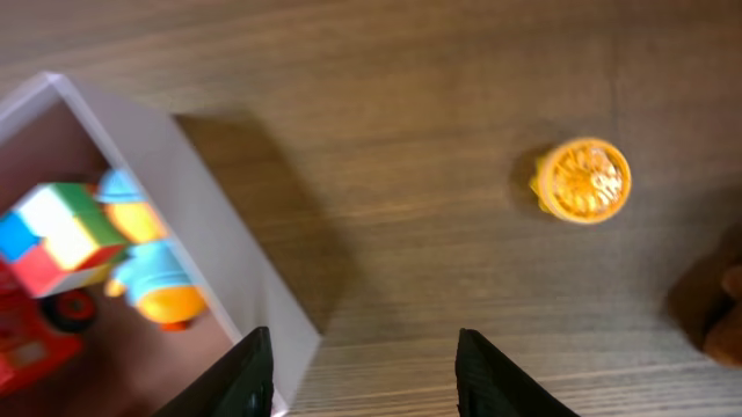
Side of the red car at <42, 322> with respect to the end effector: left or right?
Left.
Operator question: is the brown plush toy at <722, 345> to the gripper's left in this view?
No.
Going 20 cm along the direction the fingers point: short of the brown plush toy at <722, 345> still?
No.
Up or down in the image to point at the brown plush toy at <722, 345>?
Down.
Along the gripper's pointing direction, how far is the fingertip plane from the red car at <42, 322>?
10.9 cm.
